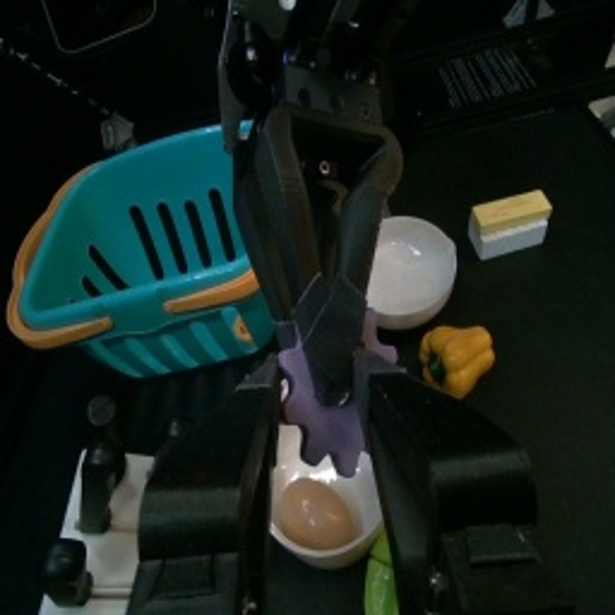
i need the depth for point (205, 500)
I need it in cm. about 7.0 centimeters
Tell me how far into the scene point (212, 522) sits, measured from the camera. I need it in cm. about 6.9 centimeters
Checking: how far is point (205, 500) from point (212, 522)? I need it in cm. about 0.3 centimeters
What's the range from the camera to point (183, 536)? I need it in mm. about 69 millimeters
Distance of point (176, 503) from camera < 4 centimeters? no
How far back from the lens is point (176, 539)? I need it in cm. about 6.9 centimeters
